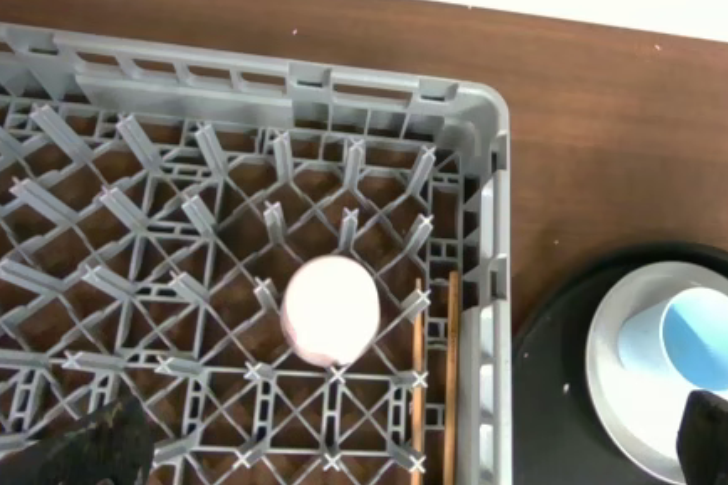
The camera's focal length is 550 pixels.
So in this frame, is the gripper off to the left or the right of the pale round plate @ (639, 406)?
left
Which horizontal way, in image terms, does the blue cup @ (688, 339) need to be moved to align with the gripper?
left
